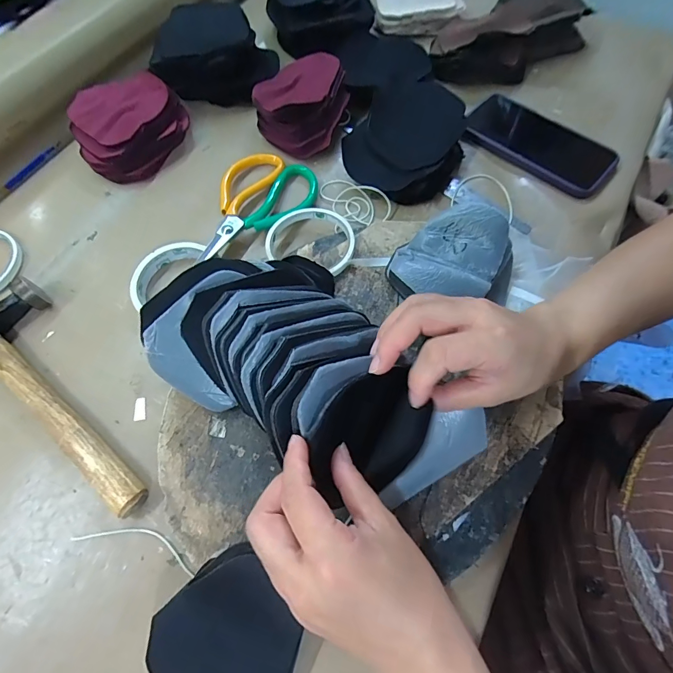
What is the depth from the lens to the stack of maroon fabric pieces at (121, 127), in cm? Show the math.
Opposite edges: (80, 153), (186, 109)
True size parallel to the image plane ≈ 12.9 cm
Size in pixels = √((186 − 80)² + (153 − 109)²) = 115 px
Focal length ≈ 390 px
Distance from the camera = focal length × true size / size in pixels = 390 × 12.9 / 115 = 43.7 cm
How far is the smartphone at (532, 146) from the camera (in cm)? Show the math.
Opposite edges: (470, 112), (609, 181)
True size parallel to the image plane ≈ 18.1 cm
Size in pixels = √((609 − 470)² + (181 − 112)²) = 155 px
Distance from the camera = focal length × true size / size in pixels = 390 × 18.1 / 155 = 45.5 cm
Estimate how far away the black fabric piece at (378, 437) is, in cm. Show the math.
Opposite edges: (314, 481), (432, 402)
True size parallel to the image plane ≈ 9.0 cm
Size in pixels = √((432 − 314)² + (481 − 402)²) = 142 px
Distance from the camera = focal length × true size / size in pixels = 390 × 9.0 / 142 = 24.7 cm
